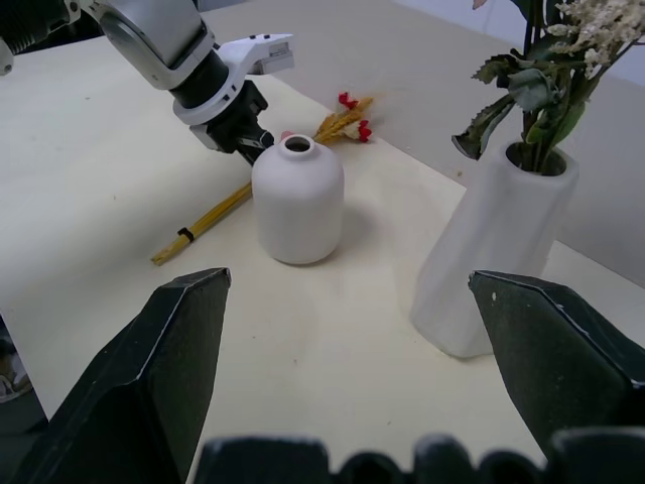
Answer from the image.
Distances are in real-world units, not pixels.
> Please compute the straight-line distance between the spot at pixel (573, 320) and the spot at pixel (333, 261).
Best guess: 10.6 inches.
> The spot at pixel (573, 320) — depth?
Estimated at 2.7 inches.
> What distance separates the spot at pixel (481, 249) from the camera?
I'd estimate 8.9 inches.
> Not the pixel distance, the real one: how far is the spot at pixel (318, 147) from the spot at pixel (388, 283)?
Straight line: 4.7 inches.
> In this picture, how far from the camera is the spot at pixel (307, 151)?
Roughly 11.1 inches from the viewpoint.
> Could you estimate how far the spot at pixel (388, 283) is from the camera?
Roughly 12.6 inches from the viewpoint.
